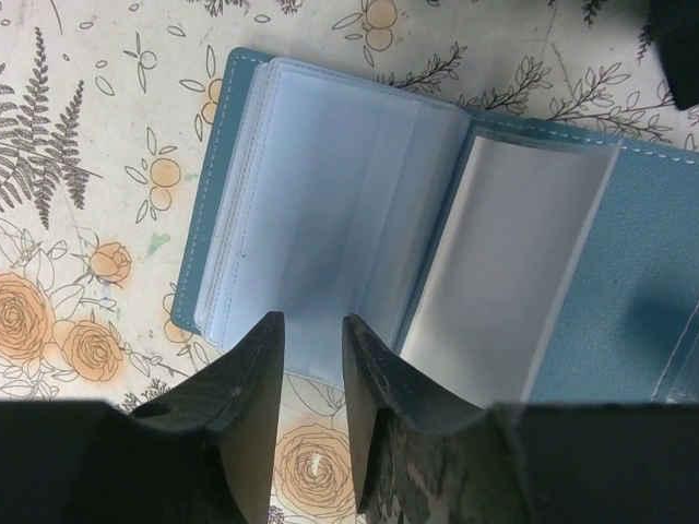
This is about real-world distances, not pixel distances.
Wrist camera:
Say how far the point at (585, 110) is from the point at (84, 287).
0.194 m
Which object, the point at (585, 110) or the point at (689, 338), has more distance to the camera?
the point at (585, 110)
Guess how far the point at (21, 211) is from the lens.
0.187 m
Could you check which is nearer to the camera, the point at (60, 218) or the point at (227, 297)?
the point at (227, 297)
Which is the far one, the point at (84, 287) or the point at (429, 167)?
the point at (84, 287)
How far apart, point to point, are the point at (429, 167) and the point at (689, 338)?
0.081 m
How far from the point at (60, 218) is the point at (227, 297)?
0.090 m
